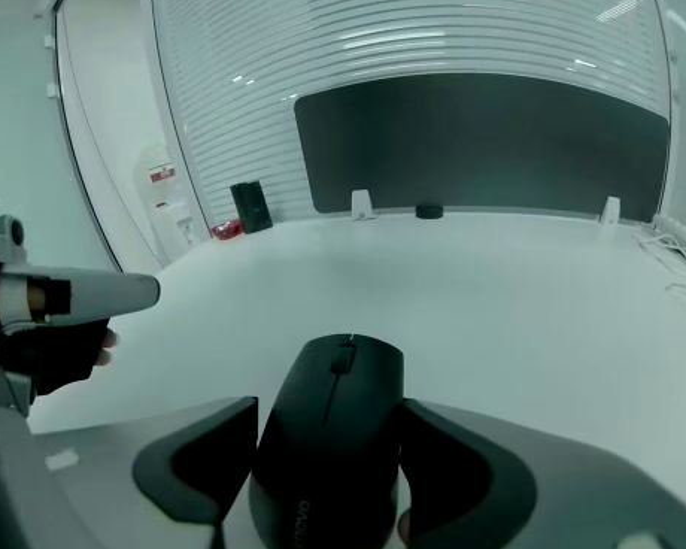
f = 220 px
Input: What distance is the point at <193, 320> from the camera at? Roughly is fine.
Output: roughly 0.24 m
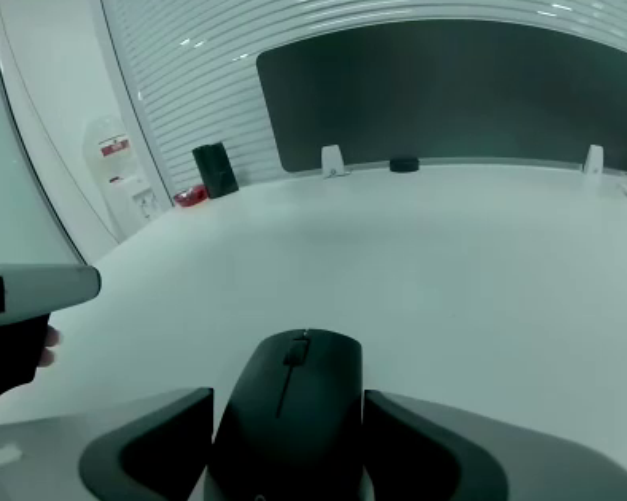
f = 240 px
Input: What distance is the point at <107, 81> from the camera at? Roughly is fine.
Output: roughly 1.21 m
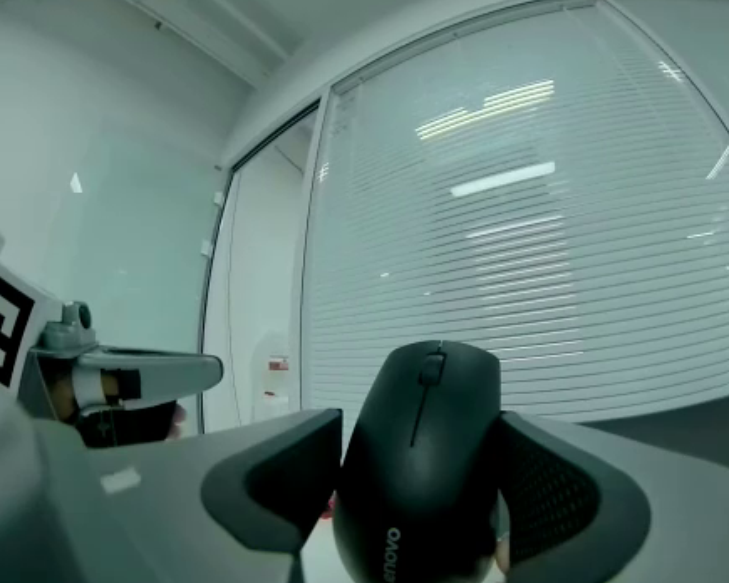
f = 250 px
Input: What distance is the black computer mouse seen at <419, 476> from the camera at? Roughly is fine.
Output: roughly 0.08 m
